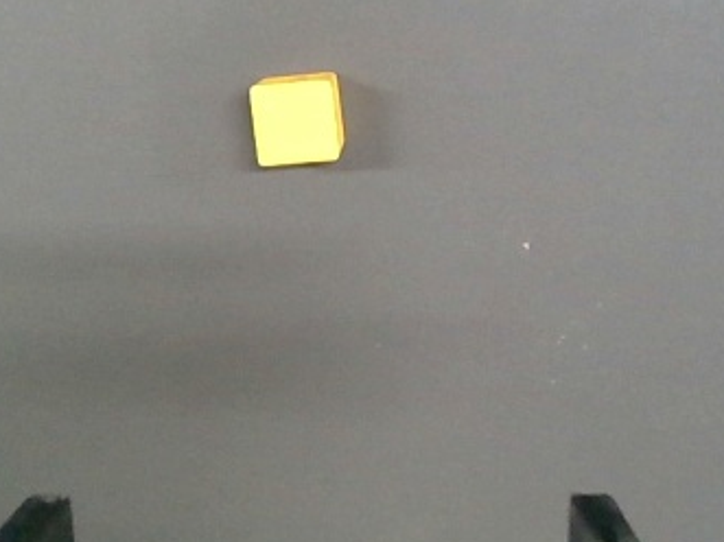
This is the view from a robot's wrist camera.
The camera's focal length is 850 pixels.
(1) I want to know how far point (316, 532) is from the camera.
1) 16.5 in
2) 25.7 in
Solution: 2) 25.7 in
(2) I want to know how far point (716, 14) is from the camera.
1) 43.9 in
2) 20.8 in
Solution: 2) 20.8 in
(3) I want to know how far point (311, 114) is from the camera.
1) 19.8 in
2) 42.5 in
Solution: 1) 19.8 in
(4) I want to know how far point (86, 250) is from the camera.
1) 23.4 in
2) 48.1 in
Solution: 1) 23.4 in
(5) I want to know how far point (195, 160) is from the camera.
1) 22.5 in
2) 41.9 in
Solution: 1) 22.5 in
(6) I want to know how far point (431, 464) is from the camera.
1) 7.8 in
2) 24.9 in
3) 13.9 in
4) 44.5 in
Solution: 2) 24.9 in
